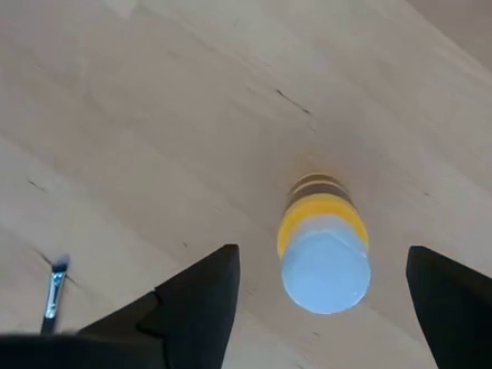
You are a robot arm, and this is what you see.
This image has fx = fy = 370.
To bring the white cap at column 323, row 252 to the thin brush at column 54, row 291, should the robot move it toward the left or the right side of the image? Left.
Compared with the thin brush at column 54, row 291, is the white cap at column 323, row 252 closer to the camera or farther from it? Closer.
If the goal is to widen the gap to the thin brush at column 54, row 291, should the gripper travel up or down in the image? Up.
